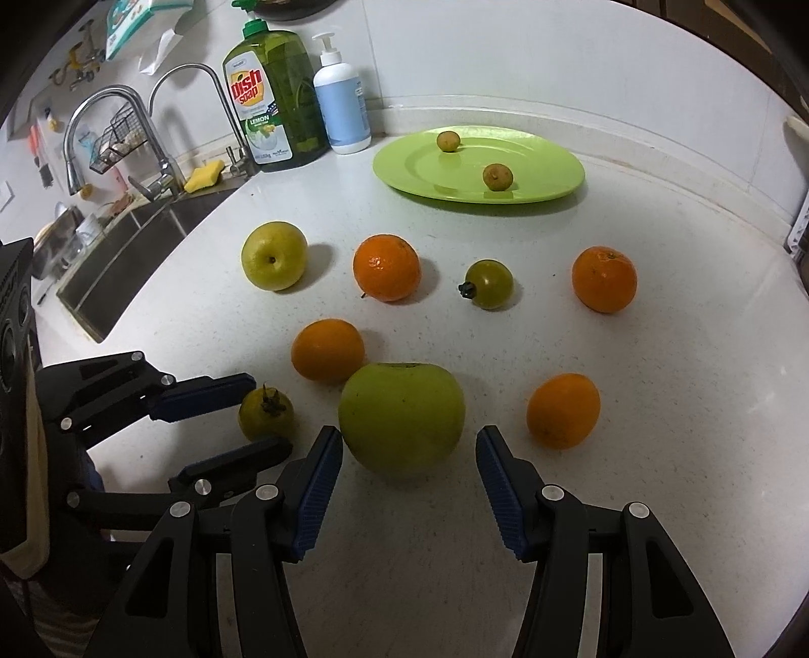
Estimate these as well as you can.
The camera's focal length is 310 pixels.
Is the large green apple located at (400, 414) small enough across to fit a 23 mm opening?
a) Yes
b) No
b
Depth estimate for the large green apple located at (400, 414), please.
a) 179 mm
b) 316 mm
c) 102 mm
c
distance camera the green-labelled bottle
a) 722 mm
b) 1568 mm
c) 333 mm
c
